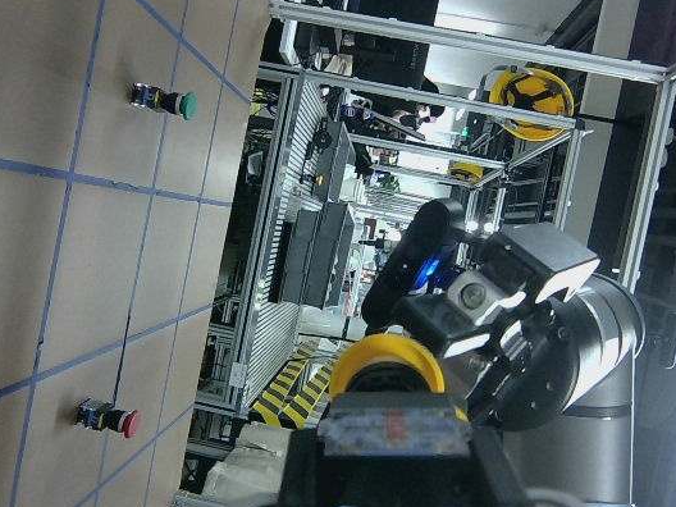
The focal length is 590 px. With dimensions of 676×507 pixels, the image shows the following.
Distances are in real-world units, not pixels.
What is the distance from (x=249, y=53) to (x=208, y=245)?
1.381ft

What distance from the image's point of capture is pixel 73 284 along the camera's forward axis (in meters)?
0.743

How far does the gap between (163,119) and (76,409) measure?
43.5 cm

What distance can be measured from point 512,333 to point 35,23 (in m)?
0.549

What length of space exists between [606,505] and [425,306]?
261mm

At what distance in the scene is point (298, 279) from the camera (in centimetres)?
224.7

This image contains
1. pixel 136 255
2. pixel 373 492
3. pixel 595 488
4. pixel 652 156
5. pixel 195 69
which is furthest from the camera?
pixel 652 156

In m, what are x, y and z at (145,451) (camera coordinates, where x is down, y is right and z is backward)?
(0.378, -0.368, -1.142)

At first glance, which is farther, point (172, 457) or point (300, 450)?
point (172, 457)

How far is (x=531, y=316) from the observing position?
0.262 meters

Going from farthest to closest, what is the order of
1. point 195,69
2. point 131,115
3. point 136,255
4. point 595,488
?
point 195,69 > point 136,255 > point 131,115 > point 595,488

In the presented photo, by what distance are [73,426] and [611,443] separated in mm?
703

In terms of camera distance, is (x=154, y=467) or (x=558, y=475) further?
(x=154, y=467)

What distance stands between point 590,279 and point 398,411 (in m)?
0.257

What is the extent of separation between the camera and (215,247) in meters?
1.330

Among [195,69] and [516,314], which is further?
[195,69]

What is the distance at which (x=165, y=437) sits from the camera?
1.252 meters

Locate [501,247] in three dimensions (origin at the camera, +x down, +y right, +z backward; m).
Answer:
(-0.002, 0.062, -0.223)

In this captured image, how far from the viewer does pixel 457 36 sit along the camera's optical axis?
1.318m

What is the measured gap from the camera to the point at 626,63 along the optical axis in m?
1.227

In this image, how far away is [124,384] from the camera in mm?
970

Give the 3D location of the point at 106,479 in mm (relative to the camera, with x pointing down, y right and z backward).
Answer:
(371, -379, -982)

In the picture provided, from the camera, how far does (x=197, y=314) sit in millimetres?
1300
